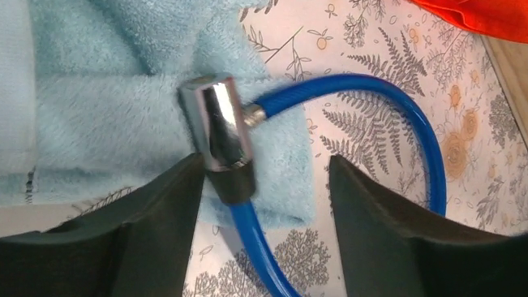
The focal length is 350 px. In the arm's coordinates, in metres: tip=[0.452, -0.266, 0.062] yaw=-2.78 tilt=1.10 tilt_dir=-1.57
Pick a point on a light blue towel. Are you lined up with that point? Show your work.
Light blue towel: at (88, 39)
Going straight down, the gripper lands at: (247, 158)
Gap right in the picture ≈ -0.067 m
Gap up in the picture ≈ 0.049 m
Picture right, in the arm's axes = (cos(yaw), sin(yaw)) = (cos(-2.78), sin(-2.78)) = (-0.935, -0.354)
Picture up, in the arm's axes = (-sin(yaw), cos(yaw)) = (0.354, -0.935)
Move = gap right · picture right + gap up · picture up = -0.067 · (-0.935, -0.354) + 0.049 · (0.354, -0.935) = (0.080, -0.022) m
Target = tip + move = (0.452, -0.266) + (0.080, -0.022) = (0.532, -0.288) m
Distance to move = √(0.080² + (-0.022)²) = 0.083 m
Lined up (within 0.02 m)? 0.083 ≥ 0.02, so no
